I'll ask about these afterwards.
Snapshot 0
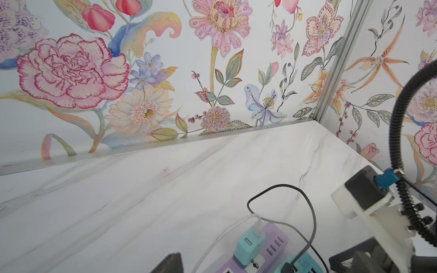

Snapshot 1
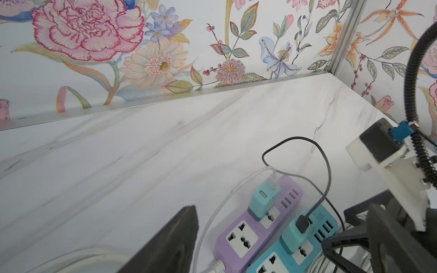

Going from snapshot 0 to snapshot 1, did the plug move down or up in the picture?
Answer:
up
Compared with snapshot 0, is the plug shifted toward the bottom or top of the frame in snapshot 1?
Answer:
top
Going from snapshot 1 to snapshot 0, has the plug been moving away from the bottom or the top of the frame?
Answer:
the top
